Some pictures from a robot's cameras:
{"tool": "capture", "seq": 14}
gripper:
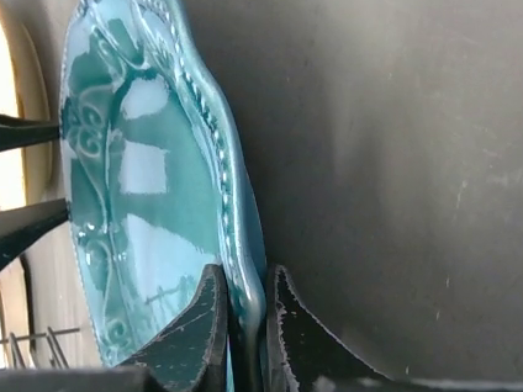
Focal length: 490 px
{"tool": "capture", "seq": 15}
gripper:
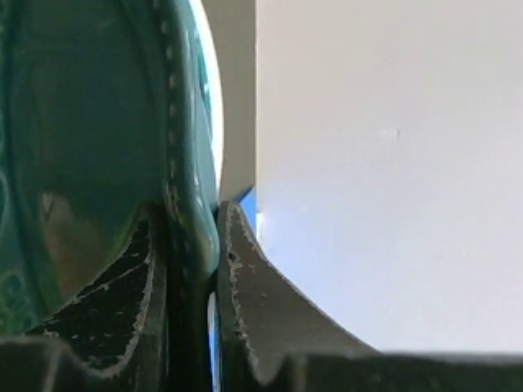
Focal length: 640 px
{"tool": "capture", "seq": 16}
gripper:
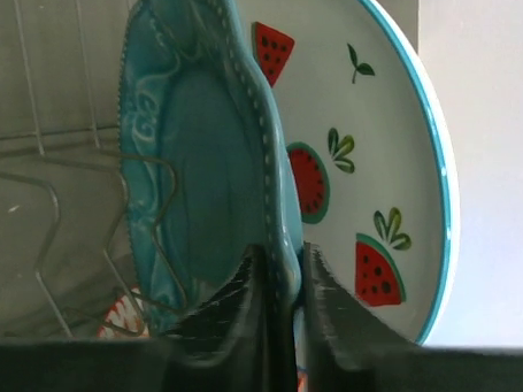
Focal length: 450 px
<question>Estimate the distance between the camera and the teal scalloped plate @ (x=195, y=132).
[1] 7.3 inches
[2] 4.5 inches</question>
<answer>[1]</answer>
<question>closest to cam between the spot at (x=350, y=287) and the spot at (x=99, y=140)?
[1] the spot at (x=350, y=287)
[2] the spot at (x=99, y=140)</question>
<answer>[1]</answer>
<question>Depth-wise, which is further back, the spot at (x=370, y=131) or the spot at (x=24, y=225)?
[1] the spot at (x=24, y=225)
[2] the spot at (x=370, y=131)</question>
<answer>[1]</answer>
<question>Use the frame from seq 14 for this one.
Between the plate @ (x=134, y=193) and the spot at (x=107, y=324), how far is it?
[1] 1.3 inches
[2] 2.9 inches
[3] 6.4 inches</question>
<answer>[2]</answer>
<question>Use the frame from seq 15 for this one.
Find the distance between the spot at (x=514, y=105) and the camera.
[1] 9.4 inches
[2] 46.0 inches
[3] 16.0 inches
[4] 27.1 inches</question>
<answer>[4]</answer>
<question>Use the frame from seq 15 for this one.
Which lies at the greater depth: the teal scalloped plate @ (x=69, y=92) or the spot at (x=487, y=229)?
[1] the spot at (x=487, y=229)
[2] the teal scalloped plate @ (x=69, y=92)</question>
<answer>[1]</answer>
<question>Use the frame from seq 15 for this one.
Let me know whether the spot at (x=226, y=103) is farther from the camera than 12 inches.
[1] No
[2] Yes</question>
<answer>[2]</answer>
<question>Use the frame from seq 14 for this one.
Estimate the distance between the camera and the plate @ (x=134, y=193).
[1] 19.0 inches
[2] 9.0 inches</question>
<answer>[2]</answer>
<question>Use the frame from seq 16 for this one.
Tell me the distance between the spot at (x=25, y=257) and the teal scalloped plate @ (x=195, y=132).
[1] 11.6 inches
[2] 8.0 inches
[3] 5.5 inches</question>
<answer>[3]</answer>
